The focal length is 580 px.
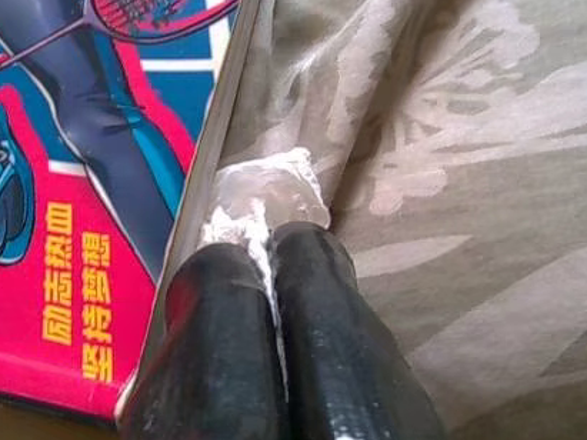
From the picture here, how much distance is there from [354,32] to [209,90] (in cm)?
3.8

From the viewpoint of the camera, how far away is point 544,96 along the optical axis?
0.132m

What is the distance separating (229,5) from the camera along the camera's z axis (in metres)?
0.130

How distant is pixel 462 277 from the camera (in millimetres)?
119

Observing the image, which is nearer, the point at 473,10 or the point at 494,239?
the point at 494,239

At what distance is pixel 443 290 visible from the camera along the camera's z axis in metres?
0.119

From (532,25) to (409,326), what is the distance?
3.01 inches

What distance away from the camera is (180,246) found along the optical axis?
11.0cm

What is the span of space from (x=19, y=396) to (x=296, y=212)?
0.218 ft

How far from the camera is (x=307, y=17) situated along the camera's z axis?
146 mm

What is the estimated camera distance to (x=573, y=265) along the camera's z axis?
11.7 cm

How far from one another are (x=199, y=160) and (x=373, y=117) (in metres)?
0.042

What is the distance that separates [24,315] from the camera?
107mm

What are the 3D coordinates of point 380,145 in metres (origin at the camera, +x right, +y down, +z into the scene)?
(0.019, -0.016, 0.131)

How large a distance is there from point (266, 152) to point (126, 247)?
4.0cm

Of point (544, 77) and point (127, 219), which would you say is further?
point (544, 77)

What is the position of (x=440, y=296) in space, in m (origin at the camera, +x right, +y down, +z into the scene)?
(0.030, 0.016, 0.118)

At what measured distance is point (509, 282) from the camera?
4.63 inches

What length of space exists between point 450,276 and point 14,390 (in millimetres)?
88

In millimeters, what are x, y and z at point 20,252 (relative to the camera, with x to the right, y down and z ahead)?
(-56, 7, 113)
